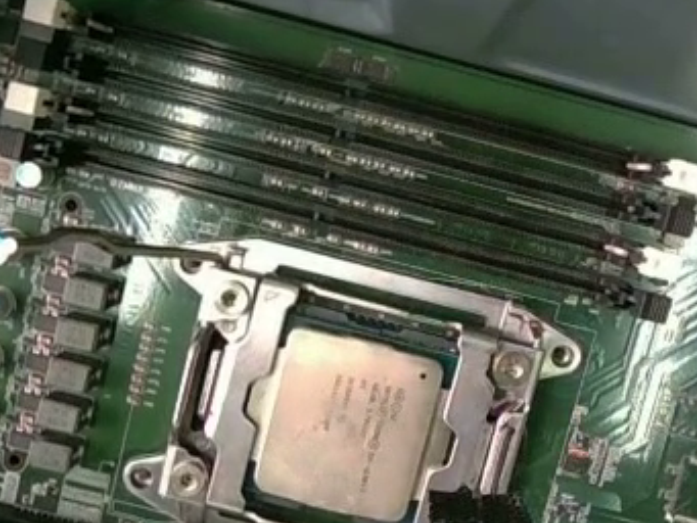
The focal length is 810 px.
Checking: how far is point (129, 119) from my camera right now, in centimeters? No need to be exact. 20 cm
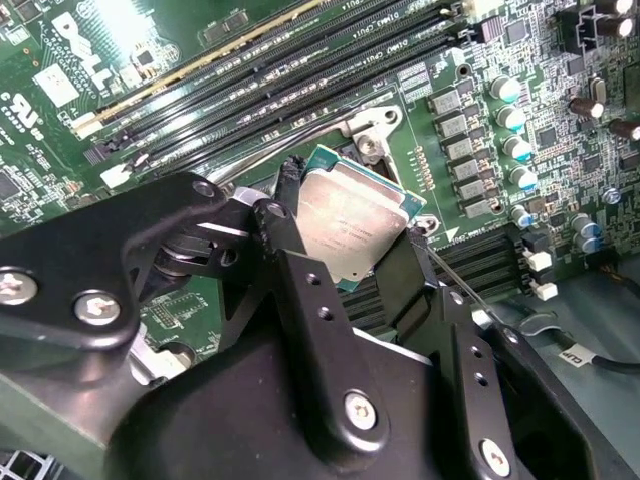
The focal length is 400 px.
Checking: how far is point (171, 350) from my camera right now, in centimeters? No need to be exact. 22 cm
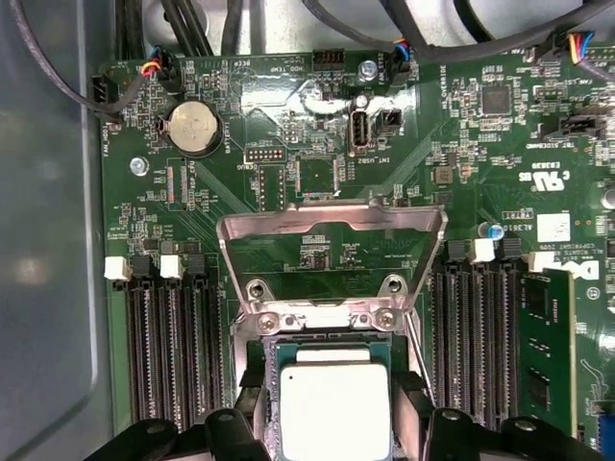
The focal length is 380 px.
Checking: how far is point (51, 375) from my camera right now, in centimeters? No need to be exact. 13 cm
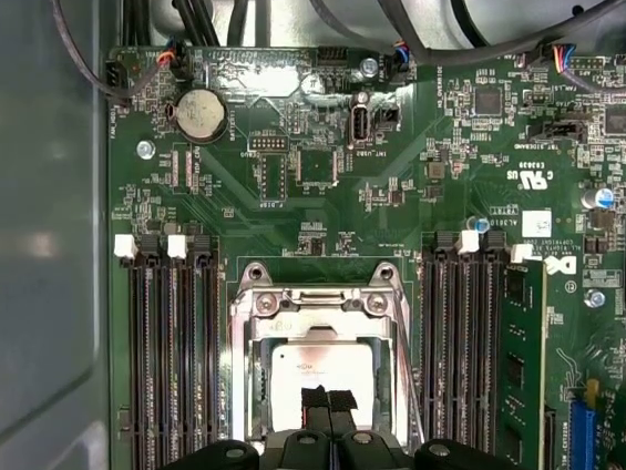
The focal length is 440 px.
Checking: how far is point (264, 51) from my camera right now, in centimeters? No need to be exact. 19 cm
